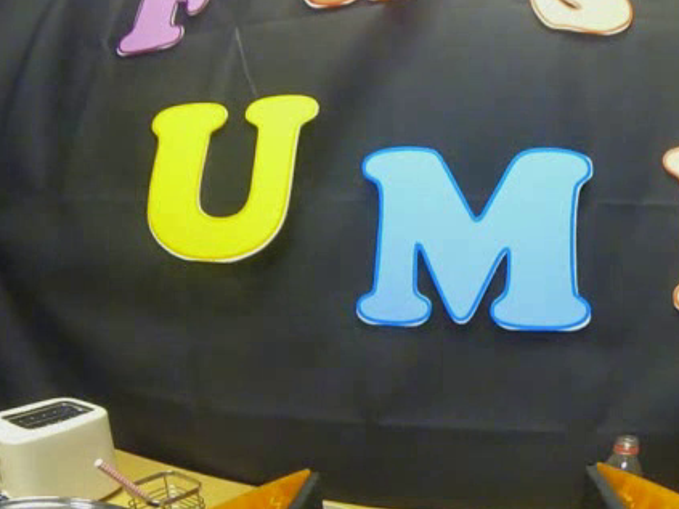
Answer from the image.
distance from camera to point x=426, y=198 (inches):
29.9
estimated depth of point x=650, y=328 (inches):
25.0
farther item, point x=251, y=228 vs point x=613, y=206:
point x=251, y=228
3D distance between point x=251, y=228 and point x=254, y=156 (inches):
5.6
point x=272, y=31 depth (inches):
34.6
